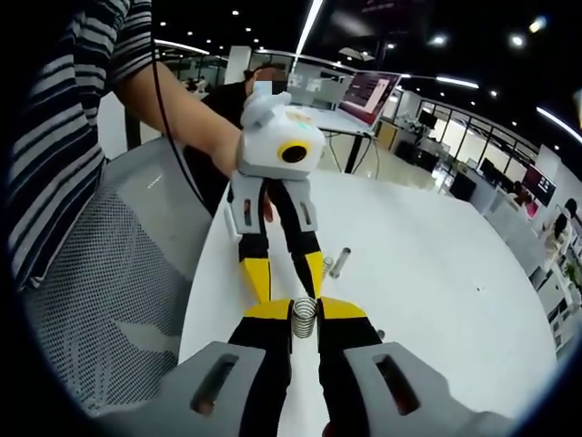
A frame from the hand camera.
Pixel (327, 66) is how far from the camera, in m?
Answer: 4.566m
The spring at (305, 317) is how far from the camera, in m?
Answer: 0.109m
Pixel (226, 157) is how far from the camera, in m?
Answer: 0.203m
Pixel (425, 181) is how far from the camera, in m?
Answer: 3.616m
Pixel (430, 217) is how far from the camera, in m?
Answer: 0.521m
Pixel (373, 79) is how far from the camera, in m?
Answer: 0.574m
